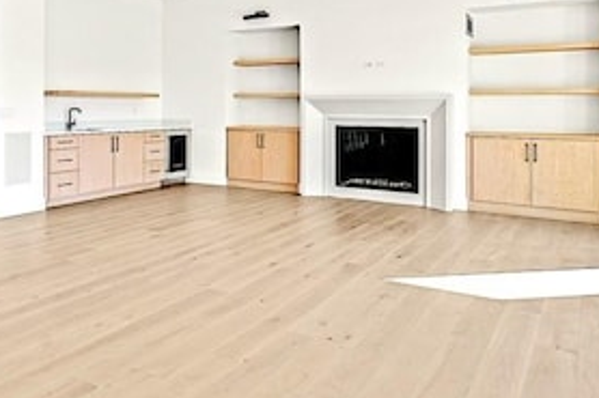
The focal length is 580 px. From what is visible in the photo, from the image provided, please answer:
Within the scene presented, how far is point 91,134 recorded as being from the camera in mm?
6811

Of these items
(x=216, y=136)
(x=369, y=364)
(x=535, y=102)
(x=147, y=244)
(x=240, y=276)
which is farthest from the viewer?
(x=216, y=136)

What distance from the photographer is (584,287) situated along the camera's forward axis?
4.25 meters

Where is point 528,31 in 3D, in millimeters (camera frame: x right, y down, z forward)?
(2526, -1932, 6775)

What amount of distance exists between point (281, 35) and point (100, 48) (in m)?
2.60

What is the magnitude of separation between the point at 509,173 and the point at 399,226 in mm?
1533

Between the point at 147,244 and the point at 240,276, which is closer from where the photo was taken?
the point at 240,276

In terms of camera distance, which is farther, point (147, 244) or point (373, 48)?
point (373, 48)

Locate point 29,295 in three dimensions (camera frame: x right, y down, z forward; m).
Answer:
(-1.64, 0.58, 3.44)

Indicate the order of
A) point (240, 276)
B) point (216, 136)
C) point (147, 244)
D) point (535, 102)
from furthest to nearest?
point (216, 136), point (535, 102), point (147, 244), point (240, 276)

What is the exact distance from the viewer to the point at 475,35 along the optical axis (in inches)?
274

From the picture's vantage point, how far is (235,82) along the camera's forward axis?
8.43 m

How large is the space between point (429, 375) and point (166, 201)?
15.9 ft

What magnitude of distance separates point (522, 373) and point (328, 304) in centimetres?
110

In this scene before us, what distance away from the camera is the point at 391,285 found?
160 inches

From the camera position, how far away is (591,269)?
184 inches

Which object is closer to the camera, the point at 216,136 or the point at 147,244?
the point at 147,244

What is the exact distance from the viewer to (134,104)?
27.7 feet

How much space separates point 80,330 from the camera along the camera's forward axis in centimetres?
298

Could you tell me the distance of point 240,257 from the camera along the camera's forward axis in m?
4.56

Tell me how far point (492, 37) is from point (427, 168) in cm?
169

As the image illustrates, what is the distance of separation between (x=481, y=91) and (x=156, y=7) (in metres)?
4.85

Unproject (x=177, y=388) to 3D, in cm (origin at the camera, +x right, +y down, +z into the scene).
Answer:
(-51, 75, 247)
